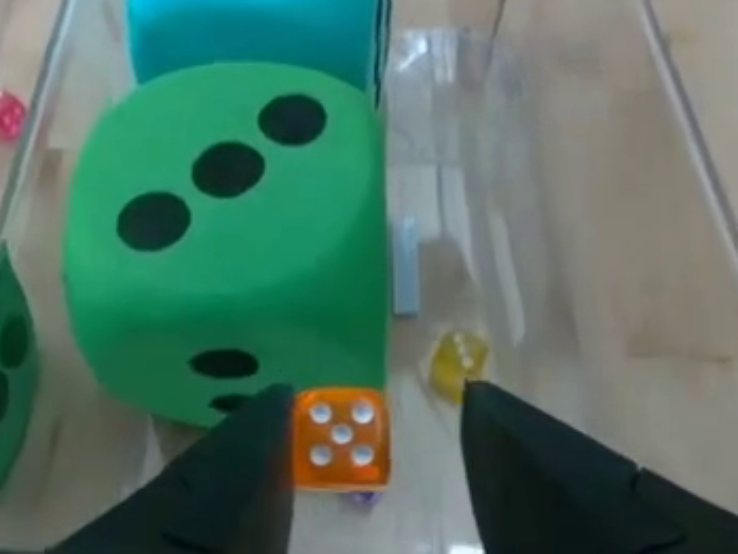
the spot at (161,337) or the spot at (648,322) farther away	spot at (648,322)
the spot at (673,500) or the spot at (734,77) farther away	spot at (734,77)
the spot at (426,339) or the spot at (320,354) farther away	spot at (426,339)
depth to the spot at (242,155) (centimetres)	16.3
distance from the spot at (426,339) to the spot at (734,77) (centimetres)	18.4
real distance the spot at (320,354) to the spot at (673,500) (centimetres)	9.6
